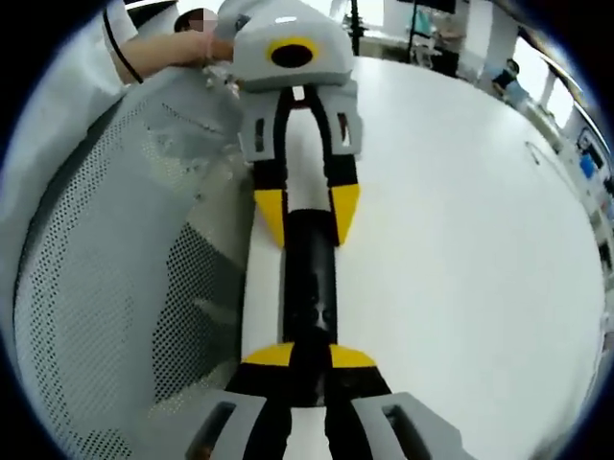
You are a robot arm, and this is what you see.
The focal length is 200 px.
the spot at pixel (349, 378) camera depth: 7 centimetres
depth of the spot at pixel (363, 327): 14 centimetres
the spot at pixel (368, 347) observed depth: 13 centimetres
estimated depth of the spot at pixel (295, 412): 11 centimetres
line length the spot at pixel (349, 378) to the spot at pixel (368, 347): 7 centimetres
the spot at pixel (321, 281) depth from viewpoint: 15 centimetres
